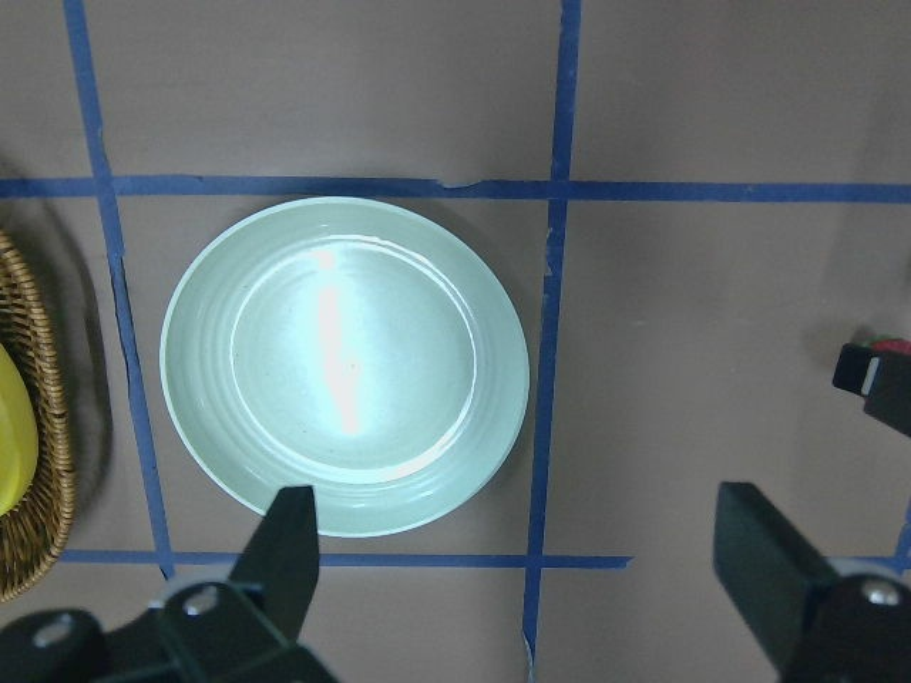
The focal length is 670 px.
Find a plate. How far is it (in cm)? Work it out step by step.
Pixel: (346, 355)
Edge pixels: (169, 309), (521, 421)
Apparent size = √((521 - 169)² + (421 - 309)²) = 369 px
True size ≈ 19.6 cm
Distance = focal length · true size / apparent size = 670 · 19.6 / 369 = 35.6 cm
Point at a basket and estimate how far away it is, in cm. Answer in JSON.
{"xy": [36, 525], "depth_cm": 39.2}
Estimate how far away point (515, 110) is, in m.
0.334
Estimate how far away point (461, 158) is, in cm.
34.1
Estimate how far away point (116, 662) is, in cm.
9.5
